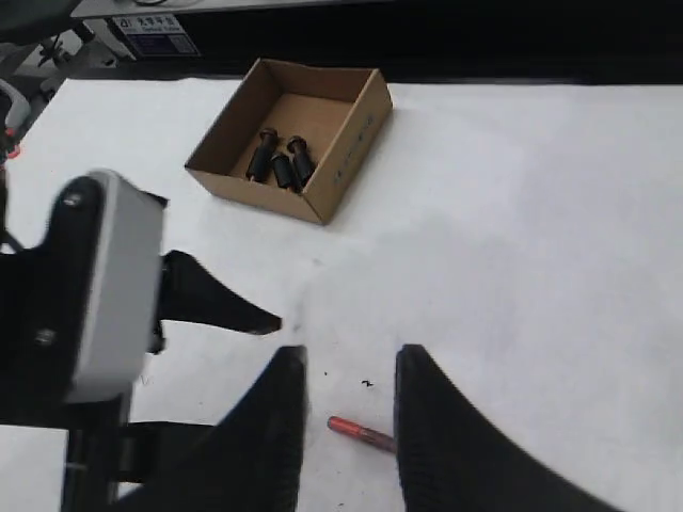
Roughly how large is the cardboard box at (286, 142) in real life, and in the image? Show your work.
Actual span: about 15.9 cm
Endpoints: (250, 205), (329, 68)
Apparent span = sqrt((329 - 250)^2 + (205 - 68)^2) = 158 px
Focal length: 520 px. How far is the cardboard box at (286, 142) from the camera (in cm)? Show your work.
Distance = focal length * actual span / apparent span = 520 * 15.9 / 158 = 52.3 cm
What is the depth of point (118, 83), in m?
0.727
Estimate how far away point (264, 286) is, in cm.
47.0
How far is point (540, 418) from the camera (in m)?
0.340
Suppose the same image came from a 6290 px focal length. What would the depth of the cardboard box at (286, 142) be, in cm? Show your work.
Distance = focal length * actual span / apparent span = 6290 * 15.9 / 158 = 633.0 cm
